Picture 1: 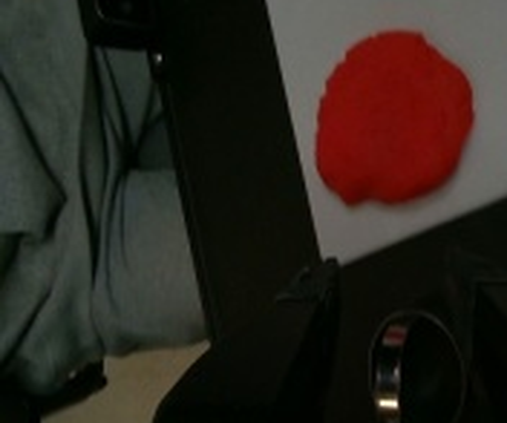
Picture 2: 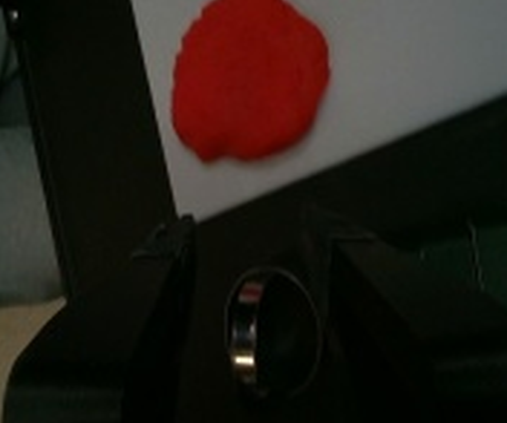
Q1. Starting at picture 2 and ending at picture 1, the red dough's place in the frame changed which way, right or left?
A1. right

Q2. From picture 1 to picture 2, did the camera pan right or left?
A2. right

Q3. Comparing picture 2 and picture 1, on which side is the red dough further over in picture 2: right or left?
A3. left

